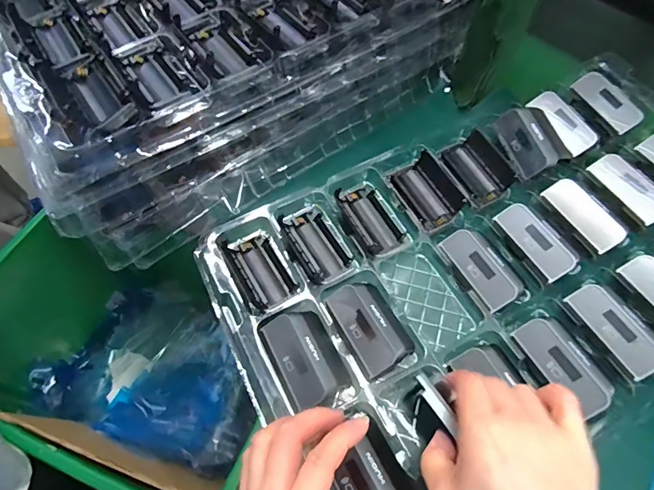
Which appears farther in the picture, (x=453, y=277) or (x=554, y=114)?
(x=554, y=114)

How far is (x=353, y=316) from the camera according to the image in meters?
0.338

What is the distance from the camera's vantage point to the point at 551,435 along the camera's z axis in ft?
0.763

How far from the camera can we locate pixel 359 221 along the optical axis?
1.305 feet

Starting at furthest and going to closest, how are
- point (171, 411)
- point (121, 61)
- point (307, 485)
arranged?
point (171, 411)
point (121, 61)
point (307, 485)

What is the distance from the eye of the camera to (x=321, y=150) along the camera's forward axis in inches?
17.25

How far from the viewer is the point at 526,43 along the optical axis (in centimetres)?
50.1

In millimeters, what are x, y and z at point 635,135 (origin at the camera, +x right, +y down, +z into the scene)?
(316, -113, 439)

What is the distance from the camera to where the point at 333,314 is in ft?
1.132

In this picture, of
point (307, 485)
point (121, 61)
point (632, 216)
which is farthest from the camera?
point (632, 216)

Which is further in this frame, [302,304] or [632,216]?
[632,216]

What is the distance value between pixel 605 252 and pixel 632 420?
0.448 feet

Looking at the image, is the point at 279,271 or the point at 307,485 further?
the point at 279,271

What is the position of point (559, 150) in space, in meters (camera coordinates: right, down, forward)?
(0.224, -0.091, 0.411)

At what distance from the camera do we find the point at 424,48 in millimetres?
434

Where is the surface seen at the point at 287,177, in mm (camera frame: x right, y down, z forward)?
(-42, -70, 433)

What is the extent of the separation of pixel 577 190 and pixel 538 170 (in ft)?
0.125

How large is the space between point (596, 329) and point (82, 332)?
0.774 meters

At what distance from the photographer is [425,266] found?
1.275 feet

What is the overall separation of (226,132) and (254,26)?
0.349ft

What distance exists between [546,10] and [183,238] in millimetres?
1098

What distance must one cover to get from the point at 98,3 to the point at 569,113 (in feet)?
1.560

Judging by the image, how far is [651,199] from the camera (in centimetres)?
39.3
